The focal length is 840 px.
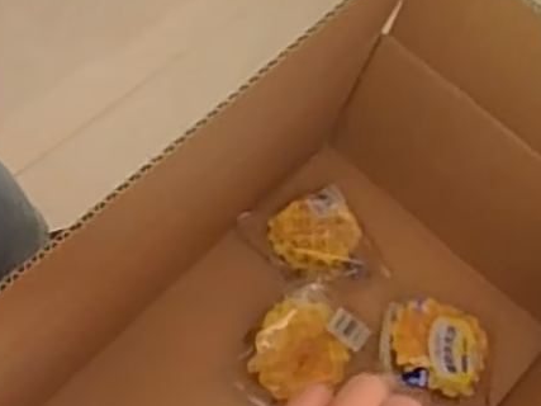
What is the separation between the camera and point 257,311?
2.304 ft

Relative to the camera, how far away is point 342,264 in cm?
71.8

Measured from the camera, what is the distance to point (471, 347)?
700 mm

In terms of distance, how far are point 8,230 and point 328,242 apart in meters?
0.286

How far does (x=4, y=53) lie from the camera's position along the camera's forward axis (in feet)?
3.805

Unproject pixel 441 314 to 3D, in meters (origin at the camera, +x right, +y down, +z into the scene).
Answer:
(0.135, 0.088, 0.707)

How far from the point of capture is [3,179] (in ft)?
1.635

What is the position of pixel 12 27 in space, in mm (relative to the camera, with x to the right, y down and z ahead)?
(-361, -246, 1132)

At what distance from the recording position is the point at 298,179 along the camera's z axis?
0.759 m

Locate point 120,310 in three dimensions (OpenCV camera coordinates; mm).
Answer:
(-112, 80, 624)

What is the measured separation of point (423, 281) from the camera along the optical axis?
0.802 meters

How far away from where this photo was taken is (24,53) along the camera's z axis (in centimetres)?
116.5

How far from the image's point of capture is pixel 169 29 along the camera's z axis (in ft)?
3.827
